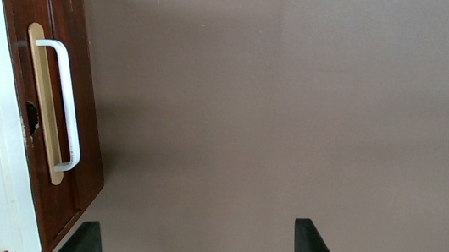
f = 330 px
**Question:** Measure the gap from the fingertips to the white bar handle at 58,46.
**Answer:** 32.5 centimetres

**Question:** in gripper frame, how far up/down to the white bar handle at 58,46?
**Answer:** up by 8.2 centimetres

